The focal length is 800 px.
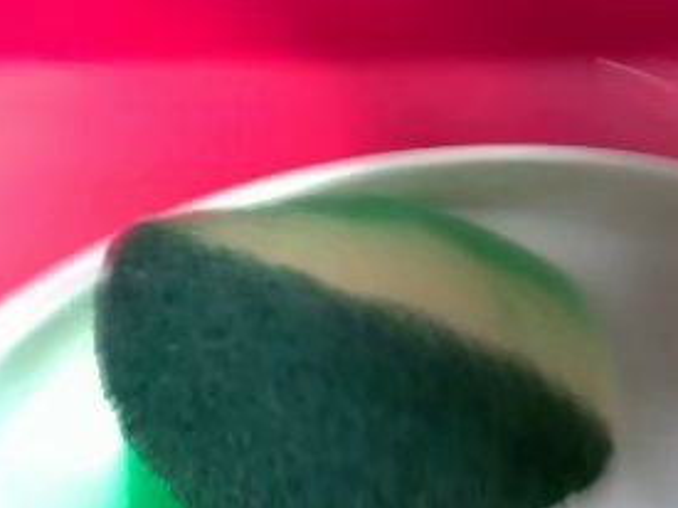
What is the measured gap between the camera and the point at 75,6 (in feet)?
0.321

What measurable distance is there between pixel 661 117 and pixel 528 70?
0.020m

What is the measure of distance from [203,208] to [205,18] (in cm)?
2.4

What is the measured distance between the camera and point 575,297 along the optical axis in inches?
4.42

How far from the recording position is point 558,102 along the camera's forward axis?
113mm

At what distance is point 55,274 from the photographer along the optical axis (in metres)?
0.101

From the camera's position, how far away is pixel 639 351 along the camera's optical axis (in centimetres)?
11.5

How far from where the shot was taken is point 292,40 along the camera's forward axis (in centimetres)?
10.5

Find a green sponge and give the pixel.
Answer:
(343, 413)

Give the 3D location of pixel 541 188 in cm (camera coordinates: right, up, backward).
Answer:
(2.7, 0.9, -11.1)

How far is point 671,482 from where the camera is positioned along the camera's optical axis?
118mm

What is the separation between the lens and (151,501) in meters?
0.099

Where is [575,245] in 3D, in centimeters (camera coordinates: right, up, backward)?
(3.2, 0.1, -11.2)

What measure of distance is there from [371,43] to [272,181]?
2.2cm

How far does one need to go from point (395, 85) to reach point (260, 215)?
2.5 cm
